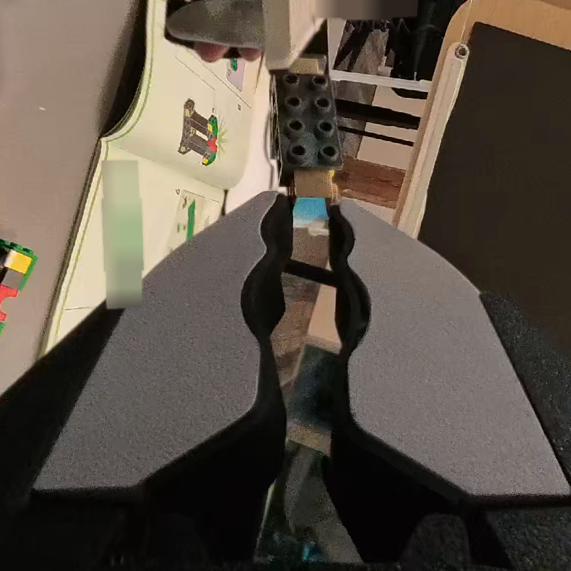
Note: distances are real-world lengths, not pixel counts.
A straight line from point x=243, y=392 to point x=97, y=327 would be 2.9 centimeters long.
From the camera's viewpoint, the closer of point x=97, y=327 and point x=22, y=342 is point x=97, y=327.
Along the camera's viewing axis, point x=21, y=139 is 25.1 centimeters out.
Of point x=243, y=392 and point x=2, y=113, the camera is closer to point x=243, y=392.
The distance of point x=22, y=342 from point x=21, y=139 is about 11.2 centimeters.
Judging by eye, point x=173, y=202 is 39.2 centimeters from the camera.
The distance of point x=397, y=520 from point x=2, y=113 is about 24.4 centimeters.
